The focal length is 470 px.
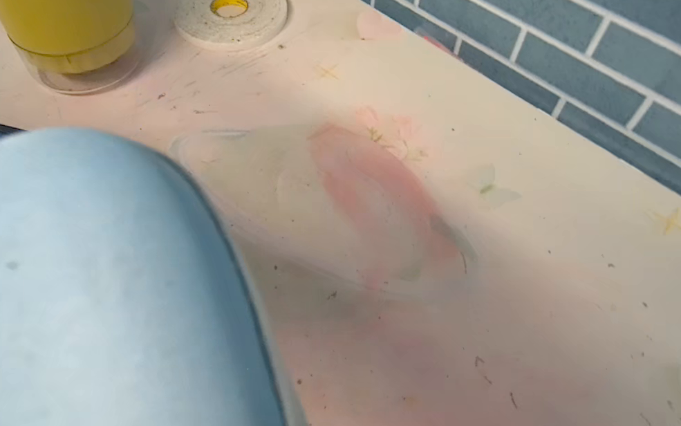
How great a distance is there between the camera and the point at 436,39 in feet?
1.811

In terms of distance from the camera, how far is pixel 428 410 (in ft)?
1.001

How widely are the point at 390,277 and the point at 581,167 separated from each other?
0.216 meters

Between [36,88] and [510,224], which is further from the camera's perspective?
[36,88]

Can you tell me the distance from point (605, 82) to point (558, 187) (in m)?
0.112

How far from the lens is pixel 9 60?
46.9 centimetres

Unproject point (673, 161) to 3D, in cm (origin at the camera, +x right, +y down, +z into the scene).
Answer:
(30.0, -4.3, 43.9)

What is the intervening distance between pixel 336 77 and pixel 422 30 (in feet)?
0.460

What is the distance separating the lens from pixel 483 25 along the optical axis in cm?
50.7

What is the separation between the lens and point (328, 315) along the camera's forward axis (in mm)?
337

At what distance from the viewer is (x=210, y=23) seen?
51.5 cm

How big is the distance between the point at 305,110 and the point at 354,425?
27.6 centimetres

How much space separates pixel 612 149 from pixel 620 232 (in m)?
0.111

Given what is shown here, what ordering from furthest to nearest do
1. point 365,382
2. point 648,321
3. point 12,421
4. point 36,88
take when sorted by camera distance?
1. point 36,88
2. point 648,321
3. point 365,382
4. point 12,421

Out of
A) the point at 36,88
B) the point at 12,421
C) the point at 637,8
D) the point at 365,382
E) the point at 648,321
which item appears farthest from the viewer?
the point at 36,88

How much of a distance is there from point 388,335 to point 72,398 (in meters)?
0.293

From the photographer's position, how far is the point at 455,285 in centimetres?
35.9

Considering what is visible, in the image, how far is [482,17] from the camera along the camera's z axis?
0.504 metres

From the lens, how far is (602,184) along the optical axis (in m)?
0.428

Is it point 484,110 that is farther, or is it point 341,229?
point 484,110

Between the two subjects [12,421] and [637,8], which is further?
[637,8]

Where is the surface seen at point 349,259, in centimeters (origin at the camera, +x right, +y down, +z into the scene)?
(0.6, 3.5, 36.5)

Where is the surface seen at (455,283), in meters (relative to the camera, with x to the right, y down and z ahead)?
(0.087, 0.051, 0.360)
